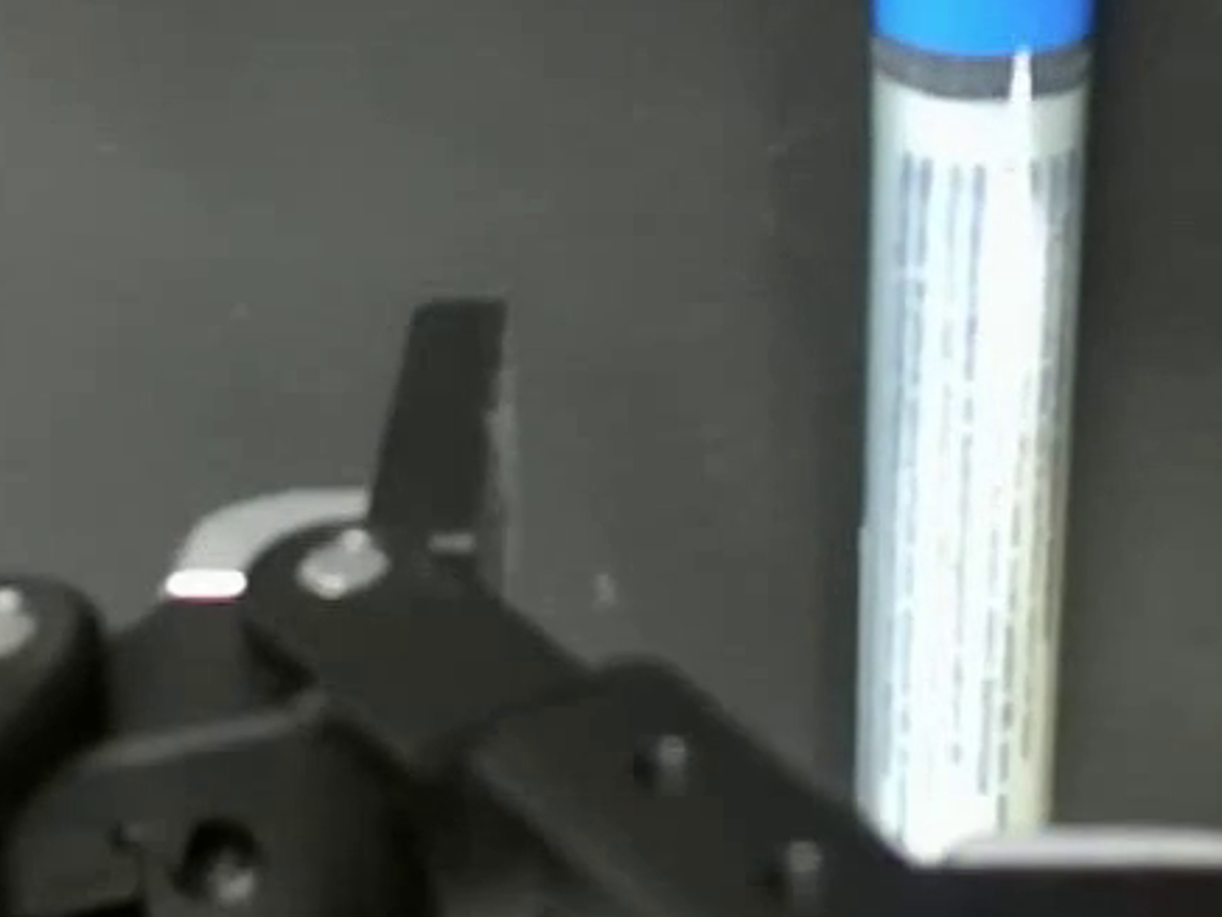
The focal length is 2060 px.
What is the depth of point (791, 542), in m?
0.20
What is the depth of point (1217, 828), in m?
0.21
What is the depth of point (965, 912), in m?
0.08
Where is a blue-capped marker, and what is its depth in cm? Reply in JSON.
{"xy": [985, 262], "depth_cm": 17.6}
